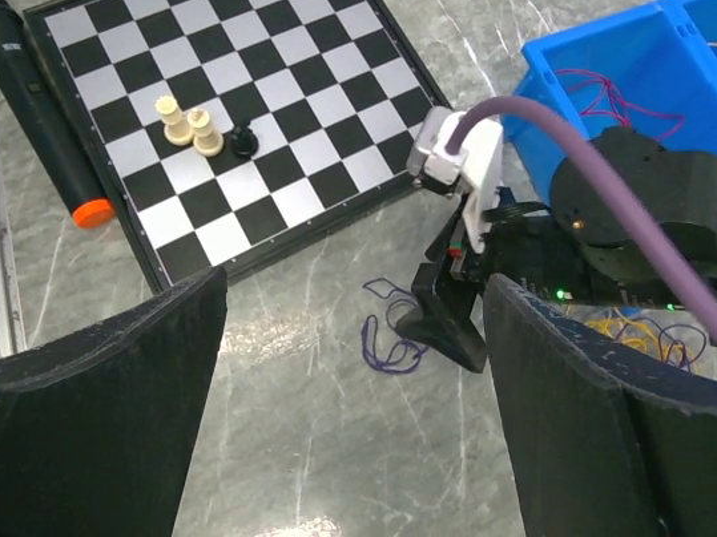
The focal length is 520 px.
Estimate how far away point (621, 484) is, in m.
0.066
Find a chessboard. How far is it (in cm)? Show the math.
Position in the image: (265, 28)
Endpoints: (94, 164), (391, 17)
Apparent size = √((391 − 94)² + (164 − 17)²) = 331 px
Real size ≈ 31.5 cm
Depth = focal length × real size / apparent size = 520 × 31.5 / 331 = 49.5 cm
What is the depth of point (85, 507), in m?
0.079
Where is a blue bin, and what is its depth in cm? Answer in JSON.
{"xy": [649, 48], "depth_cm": 48.5}
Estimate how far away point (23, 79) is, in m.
0.444
